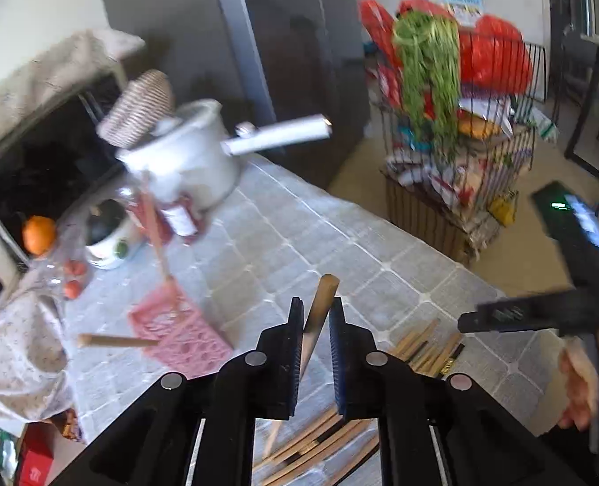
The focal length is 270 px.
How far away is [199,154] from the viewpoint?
18.07 inches

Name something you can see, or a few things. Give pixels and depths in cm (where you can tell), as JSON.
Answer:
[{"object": "wire rack", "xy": [456, 128]}, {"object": "white saucepan", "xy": [195, 158], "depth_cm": 45.7}, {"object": "single wooden chopstick", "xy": [318, 318], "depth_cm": 11.4}, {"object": "counter", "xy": [318, 234], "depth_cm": 42.4}]

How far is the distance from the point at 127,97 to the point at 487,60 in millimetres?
586

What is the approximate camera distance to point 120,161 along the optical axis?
58.6cm

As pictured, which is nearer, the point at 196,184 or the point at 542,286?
the point at 196,184

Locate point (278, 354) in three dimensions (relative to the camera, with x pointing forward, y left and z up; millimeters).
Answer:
(85, 7, -37)

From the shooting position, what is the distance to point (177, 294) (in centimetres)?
27.6

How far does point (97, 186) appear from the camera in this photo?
21.49 inches

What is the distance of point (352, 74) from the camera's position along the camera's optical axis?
0.989m

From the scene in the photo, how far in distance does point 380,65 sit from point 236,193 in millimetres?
416

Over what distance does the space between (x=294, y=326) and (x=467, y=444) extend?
73 mm

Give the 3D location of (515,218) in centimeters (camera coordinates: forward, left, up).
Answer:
(72.2, -74.6, 8.5)

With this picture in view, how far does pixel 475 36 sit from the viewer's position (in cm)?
22.7

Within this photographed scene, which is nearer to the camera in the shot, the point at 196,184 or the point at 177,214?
the point at 177,214

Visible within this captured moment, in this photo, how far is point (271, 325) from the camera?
0.334 m

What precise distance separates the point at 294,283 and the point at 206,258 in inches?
6.71

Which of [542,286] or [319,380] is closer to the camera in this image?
[319,380]

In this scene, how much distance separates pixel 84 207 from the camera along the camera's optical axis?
20.70 inches
